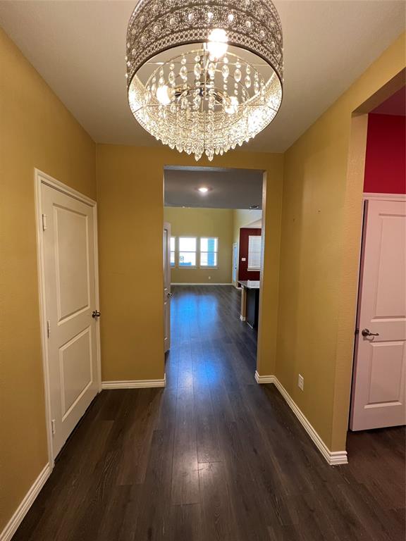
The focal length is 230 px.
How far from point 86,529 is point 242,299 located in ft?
14.6

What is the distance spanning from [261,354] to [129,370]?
1550mm

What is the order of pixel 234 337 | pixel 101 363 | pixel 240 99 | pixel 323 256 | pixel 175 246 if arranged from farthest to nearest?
pixel 175 246, pixel 234 337, pixel 101 363, pixel 323 256, pixel 240 99

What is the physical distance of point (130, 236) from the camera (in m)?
2.52

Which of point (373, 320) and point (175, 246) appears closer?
point (373, 320)

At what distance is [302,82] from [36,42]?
5.17 feet

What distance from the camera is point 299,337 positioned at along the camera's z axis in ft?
7.24

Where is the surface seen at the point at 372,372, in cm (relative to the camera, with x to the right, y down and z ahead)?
(144, 87, 198)

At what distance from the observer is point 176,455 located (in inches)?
70.6

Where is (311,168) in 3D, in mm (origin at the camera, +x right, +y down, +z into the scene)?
(957, -895, 2041)

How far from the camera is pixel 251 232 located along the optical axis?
9078 mm

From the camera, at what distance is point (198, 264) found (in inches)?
412

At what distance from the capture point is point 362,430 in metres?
2.04

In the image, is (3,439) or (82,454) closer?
(3,439)

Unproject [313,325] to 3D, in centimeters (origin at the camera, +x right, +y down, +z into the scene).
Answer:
(94, 47, 198)

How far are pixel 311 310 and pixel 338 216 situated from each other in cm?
82

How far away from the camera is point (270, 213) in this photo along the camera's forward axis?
8.72ft

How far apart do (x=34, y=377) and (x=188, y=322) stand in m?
3.77

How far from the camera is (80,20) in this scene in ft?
3.73

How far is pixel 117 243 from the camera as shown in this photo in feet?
8.25

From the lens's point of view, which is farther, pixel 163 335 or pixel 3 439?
pixel 163 335

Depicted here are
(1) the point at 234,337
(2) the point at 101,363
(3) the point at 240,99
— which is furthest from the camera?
(1) the point at 234,337

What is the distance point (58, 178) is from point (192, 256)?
28.7 ft
